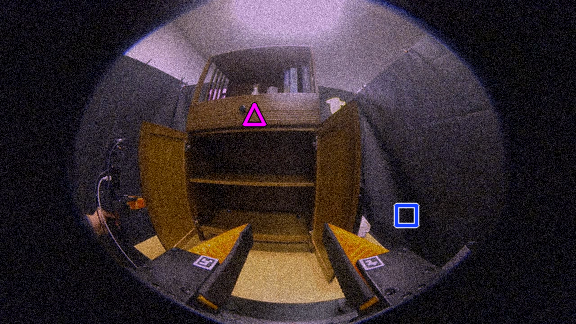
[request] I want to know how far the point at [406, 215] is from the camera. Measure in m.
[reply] 0.65 m
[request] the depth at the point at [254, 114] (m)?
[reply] 0.51 m
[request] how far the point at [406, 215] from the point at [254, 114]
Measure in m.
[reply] 1.08 m
